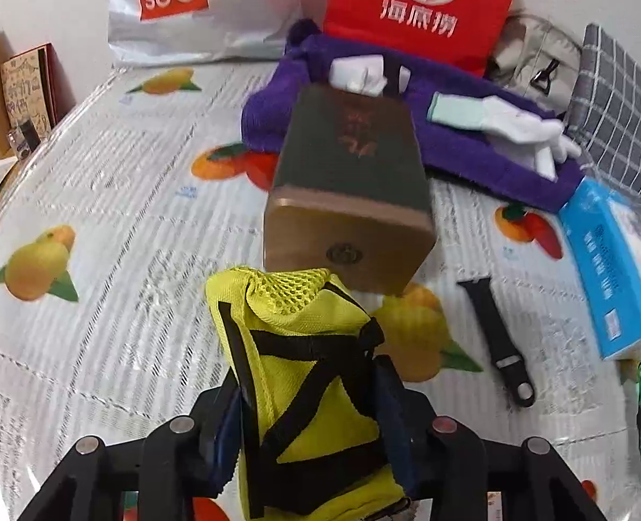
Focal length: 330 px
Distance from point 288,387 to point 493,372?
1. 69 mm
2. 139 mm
2. 139 mm

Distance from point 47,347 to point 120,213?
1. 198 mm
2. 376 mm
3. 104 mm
3. 104 mm

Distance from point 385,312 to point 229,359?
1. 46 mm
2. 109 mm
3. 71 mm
2. 109 mm

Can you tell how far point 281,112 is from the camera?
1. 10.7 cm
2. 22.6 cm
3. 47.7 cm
2. 22.6 cm

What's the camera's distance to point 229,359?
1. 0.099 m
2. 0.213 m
1. 0.099 m

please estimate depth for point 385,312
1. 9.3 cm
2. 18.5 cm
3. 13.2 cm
2. 18.5 cm

